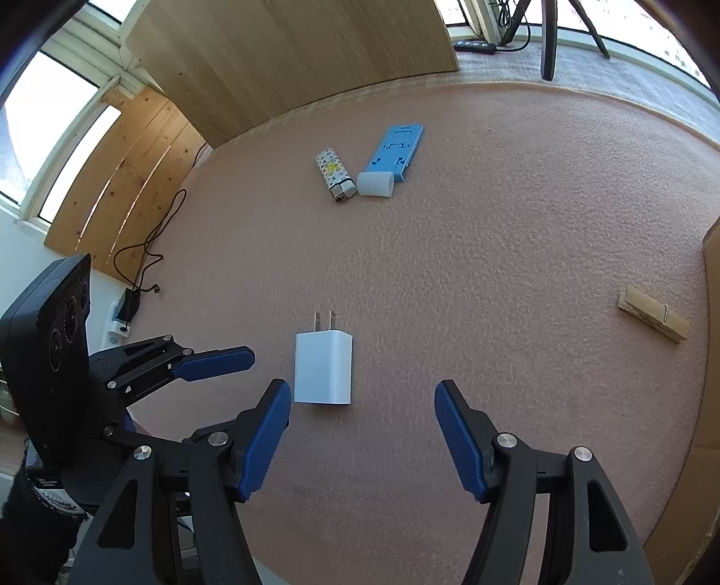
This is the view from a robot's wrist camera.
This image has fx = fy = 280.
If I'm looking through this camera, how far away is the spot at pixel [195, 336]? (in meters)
0.288
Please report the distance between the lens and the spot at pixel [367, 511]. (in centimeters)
14.8
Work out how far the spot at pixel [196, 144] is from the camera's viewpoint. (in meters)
0.527
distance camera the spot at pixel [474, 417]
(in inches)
3.3
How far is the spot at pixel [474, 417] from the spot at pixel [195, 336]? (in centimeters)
31.1
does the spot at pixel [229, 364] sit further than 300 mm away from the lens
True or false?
False.
